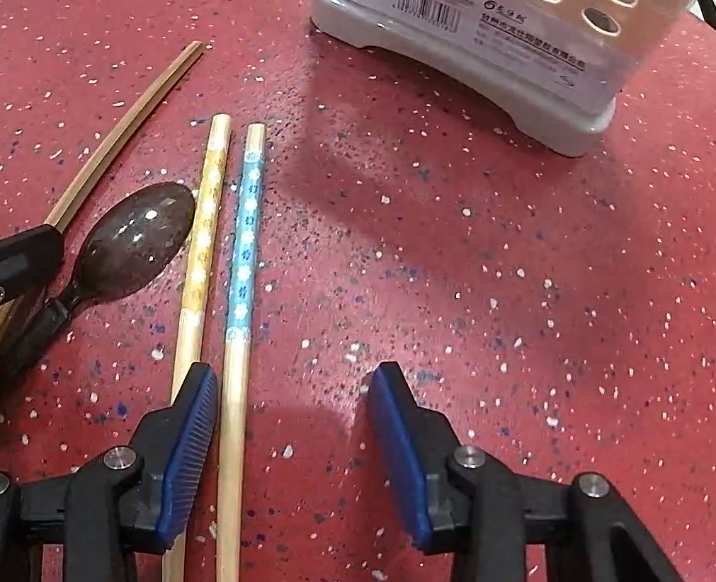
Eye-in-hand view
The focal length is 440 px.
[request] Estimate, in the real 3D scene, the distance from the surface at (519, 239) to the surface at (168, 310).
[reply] ~12.8 cm
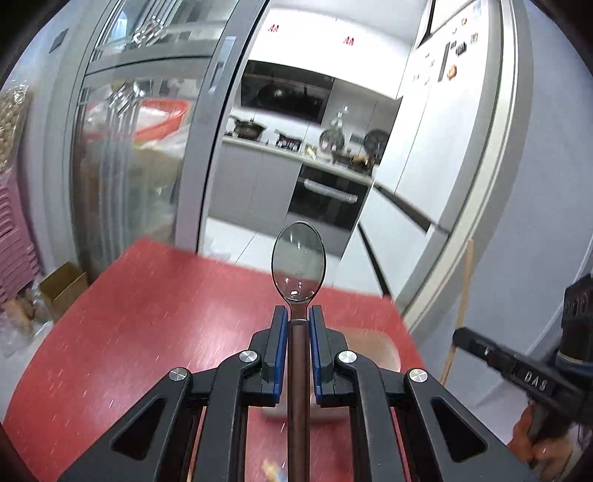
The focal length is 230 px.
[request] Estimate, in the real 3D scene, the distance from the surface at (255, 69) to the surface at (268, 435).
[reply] ~248.1 cm
